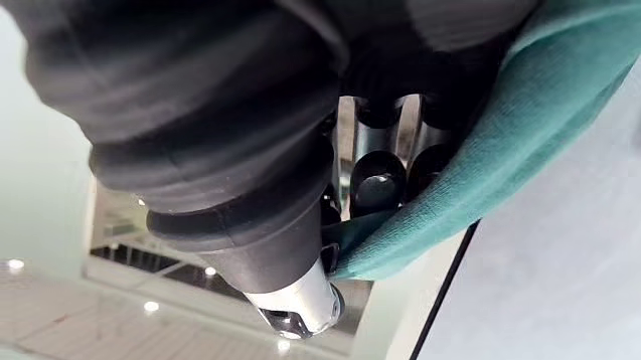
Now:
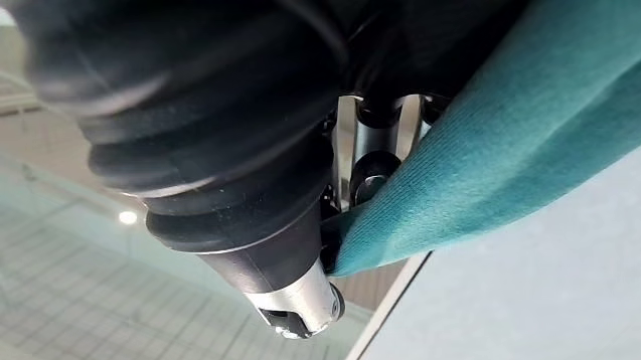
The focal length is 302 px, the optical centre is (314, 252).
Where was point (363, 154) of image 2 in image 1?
on the gripper
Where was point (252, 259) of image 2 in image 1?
on the gripper
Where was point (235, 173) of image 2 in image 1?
on the gripper
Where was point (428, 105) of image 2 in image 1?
on the gripper
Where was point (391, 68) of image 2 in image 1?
on the gripper
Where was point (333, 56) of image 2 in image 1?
on the gripper
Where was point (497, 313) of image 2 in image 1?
out of view
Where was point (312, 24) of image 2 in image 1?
on the gripper
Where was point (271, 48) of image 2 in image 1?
on the gripper
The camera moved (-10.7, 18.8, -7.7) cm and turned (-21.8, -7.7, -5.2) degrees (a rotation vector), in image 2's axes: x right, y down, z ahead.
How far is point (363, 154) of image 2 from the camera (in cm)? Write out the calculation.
Same point in image 1: it moves with the camera, so can't triangulate
Depth by eye ≈ 11.1 cm
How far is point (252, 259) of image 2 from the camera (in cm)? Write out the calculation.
Same point in image 1: it moves with the camera, so can't triangulate
Depth by eye ≈ 5.8 cm
